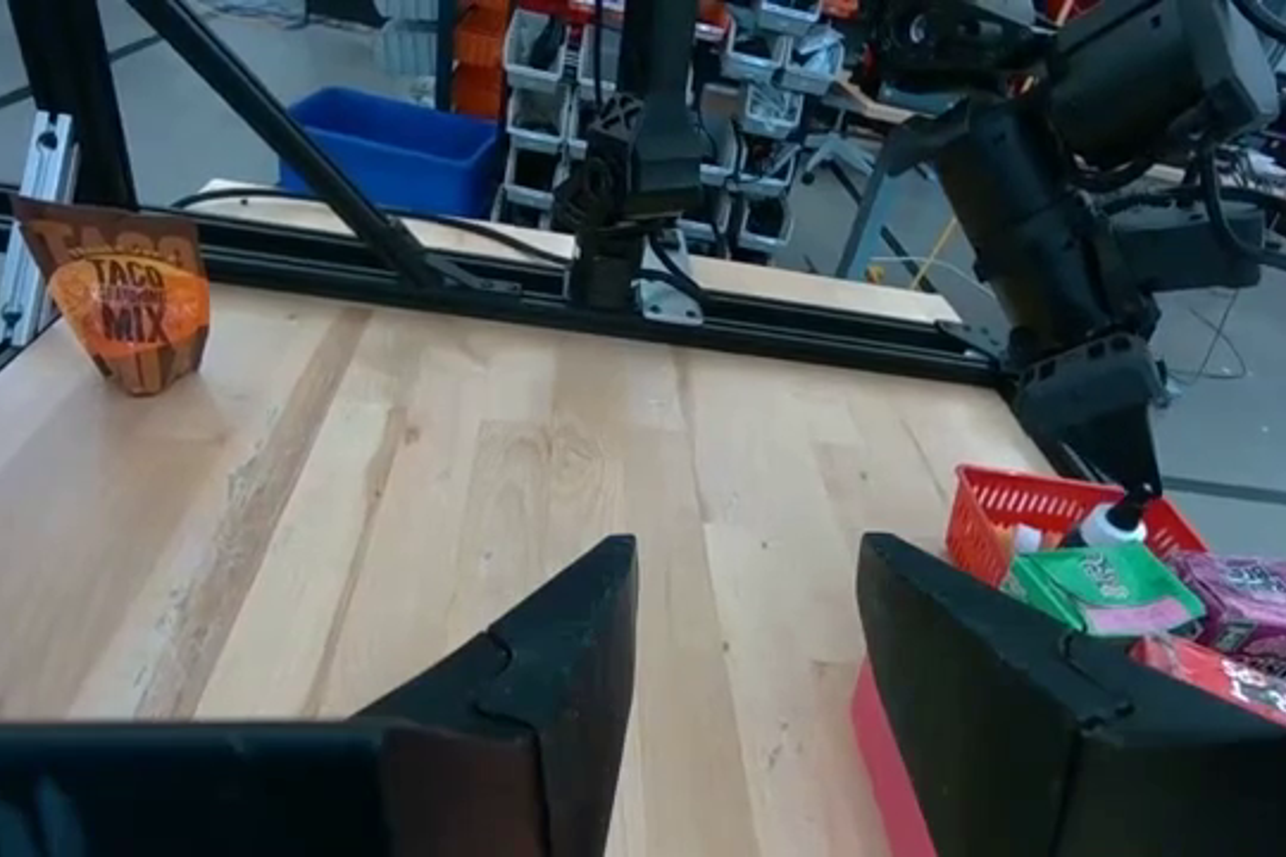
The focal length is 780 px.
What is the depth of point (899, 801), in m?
0.327
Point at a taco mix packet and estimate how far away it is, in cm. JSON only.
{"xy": [120, 258], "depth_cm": 40.8}
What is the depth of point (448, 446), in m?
0.478
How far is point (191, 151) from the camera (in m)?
2.560
